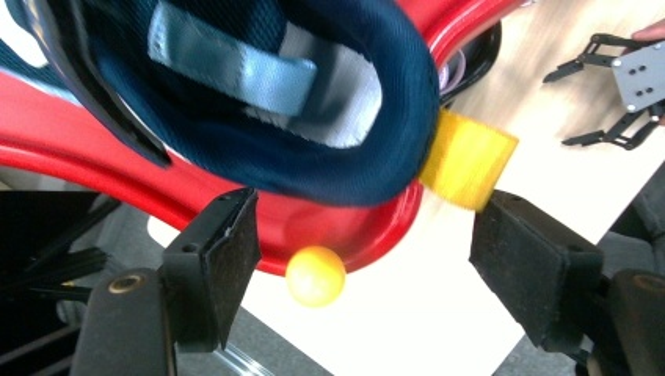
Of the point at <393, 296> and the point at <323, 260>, the point at <323, 260> is higher.
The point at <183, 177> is 347 millimetres above the tabletop.
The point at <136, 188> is 358 millimetres above the tabletop.
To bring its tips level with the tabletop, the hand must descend 390 millimetres.
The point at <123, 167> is 362 millimetres above the tabletop.
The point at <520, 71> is 0 millimetres above the tabletop.
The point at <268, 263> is 331 millimetres above the tabletop.
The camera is 501 millimetres above the tabletop.
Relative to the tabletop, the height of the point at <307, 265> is 345 millimetres.
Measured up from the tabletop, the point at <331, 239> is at 316 millimetres.
